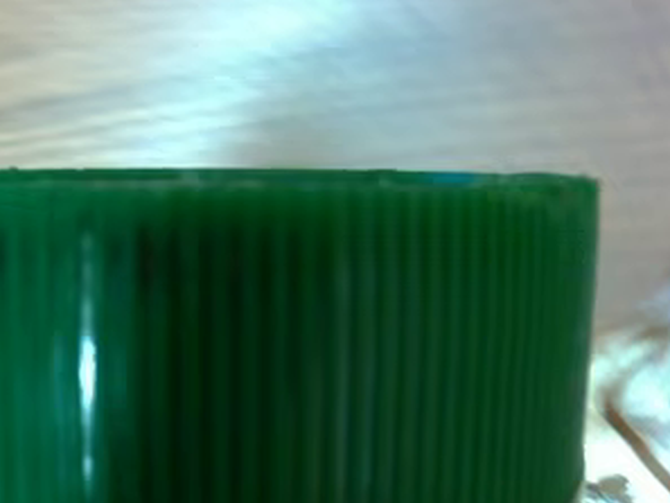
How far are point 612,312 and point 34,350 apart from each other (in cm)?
31.4

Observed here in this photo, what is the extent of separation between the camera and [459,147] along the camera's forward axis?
321 millimetres

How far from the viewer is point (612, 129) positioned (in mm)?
324

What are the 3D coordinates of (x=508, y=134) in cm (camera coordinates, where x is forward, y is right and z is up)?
(32.1, 6.8, 4.7)

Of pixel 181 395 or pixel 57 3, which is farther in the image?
pixel 57 3

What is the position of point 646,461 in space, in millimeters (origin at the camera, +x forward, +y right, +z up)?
(323, 125, -87)

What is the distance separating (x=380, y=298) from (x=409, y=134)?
0.887 ft

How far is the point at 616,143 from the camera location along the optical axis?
32.4 centimetres

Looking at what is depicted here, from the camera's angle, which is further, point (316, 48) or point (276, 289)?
point (316, 48)

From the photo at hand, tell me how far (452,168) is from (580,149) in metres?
0.051

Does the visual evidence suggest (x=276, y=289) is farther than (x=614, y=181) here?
No

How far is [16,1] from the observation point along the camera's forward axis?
0.300m

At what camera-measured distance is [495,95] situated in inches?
12.56

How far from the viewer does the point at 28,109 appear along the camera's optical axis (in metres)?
0.306

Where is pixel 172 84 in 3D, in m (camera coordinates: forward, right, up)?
(0.310, -0.069, 0.071)

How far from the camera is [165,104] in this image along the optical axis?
310mm

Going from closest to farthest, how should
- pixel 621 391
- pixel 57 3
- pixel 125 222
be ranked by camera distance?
pixel 125 222, pixel 57 3, pixel 621 391

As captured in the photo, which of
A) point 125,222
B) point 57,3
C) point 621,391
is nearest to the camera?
point 125,222

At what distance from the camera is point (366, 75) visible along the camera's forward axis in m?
0.315

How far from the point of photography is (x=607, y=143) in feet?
1.063

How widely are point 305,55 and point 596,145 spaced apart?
0.123m

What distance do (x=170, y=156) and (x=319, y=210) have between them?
273mm
